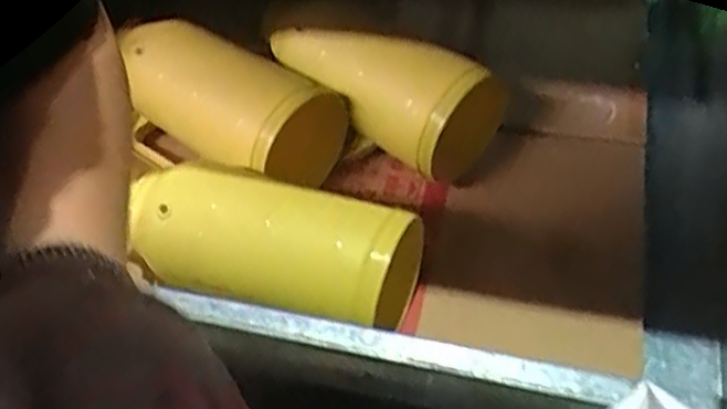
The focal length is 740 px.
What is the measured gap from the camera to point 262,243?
2.545 ft

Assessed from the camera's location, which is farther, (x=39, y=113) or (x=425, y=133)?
(x=425, y=133)

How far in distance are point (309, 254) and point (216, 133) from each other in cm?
23.1

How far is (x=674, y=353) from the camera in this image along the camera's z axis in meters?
0.840

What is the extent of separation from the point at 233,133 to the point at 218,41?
0.159 metres

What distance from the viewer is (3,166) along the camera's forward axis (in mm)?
347

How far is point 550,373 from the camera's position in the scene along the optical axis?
0.636 meters

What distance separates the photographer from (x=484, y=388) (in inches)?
30.39

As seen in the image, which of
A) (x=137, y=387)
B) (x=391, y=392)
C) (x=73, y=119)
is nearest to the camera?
(x=137, y=387)

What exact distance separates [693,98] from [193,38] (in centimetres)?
65.2

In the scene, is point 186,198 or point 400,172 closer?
point 186,198

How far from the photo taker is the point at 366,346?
26.38 inches

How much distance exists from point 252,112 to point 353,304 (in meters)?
0.282

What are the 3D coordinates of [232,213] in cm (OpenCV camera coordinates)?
(-14.1, 1.0, 80.1)

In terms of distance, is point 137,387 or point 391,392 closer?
point 137,387

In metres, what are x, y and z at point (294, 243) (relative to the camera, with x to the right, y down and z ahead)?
(-0.072, 0.041, 0.771)

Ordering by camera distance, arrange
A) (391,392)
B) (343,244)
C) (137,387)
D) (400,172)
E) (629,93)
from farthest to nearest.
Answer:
(629,93) > (400,172) > (391,392) > (343,244) > (137,387)

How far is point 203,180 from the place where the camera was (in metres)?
0.834

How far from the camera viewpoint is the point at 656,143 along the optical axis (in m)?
1.050

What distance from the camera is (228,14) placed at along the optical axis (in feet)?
3.482

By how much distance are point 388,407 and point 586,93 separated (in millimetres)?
536

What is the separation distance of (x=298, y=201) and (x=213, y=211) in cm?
9.4

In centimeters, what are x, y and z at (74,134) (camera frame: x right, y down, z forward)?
(-13.7, -3.3, 35.4)
